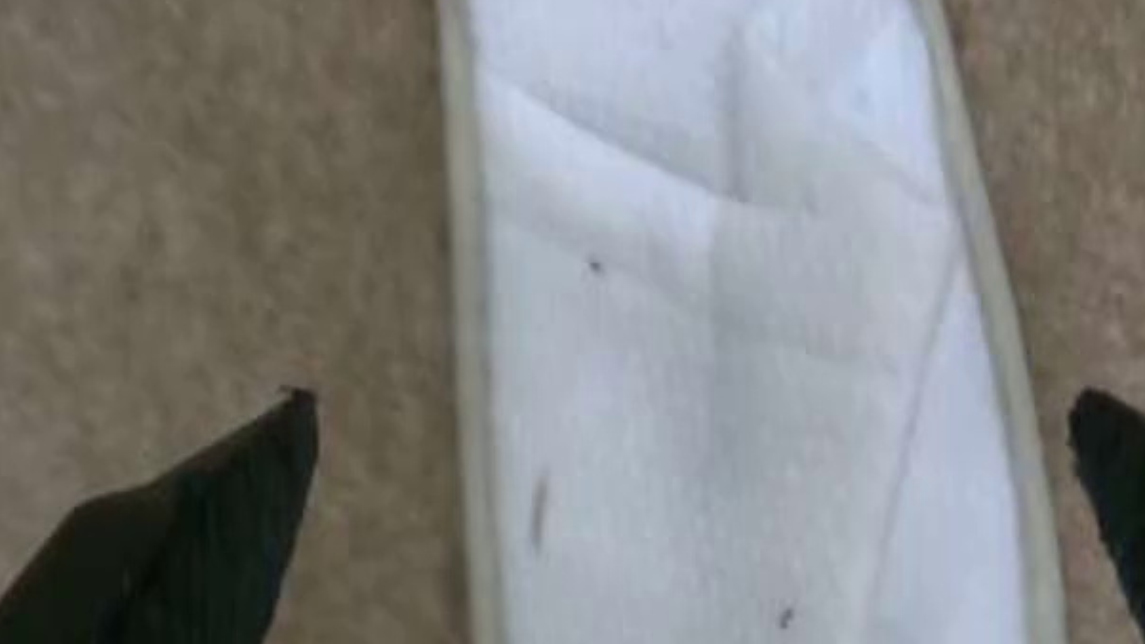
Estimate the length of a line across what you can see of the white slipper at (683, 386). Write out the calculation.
True size ≈ 11.4 cm
Edge pixels: (460, 408), (1022, 355)
Apparent size = √((1022 − 460)² + (408 − 355)²) = 564 px
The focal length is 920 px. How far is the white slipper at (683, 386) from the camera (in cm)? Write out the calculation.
Depth = focal length × true size / apparent size = 920 × 11.4 / 564 = 18.6 cm
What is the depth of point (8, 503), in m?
0.198
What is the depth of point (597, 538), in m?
0.186
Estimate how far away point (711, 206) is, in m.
0.185
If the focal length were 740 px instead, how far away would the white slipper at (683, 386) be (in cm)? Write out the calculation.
Depth = focal length × true size / apparent size = 740 × 11.4 / 564 = 15.0 cm
